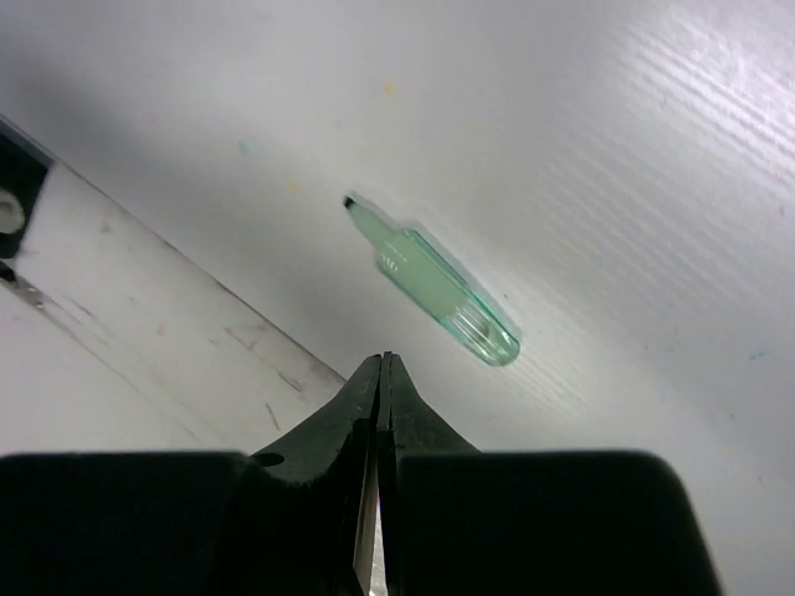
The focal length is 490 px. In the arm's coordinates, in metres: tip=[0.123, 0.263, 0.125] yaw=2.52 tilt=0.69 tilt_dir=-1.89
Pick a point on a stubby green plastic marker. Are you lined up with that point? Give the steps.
Stubby green plastic marker: pixel (437, 284)
Spot straight below the gripper: (441, 295)
Error right in the image ~ -0.002 m
Error up in the image ~ 0.005 m
Image right, in the arm's axes = (cos(yaw), sin(yaw)) = (cos(2.52), sin(2.52)) = (-0.813, 0.582)
Image up, in the arm's axes = (-sin(yaw), cos(yaw)) = (-0.582, -0.813)
Move = error right * image right + error up * image up = -0.002 * (-0.813, 0.582) + 0.005 * (-0.582, -0.813) = (-0.001, -0.005) m
Target = tip + move = (0.123, 0.263) + (-0.001, -0.005) = (0.122, 0.258) m
Distance to move = sqrt((-0.001)**2 + (-0.005)**2) = 0.005 m
Lined up (within 0.02 m)? 0.005 < 0.02, so yes
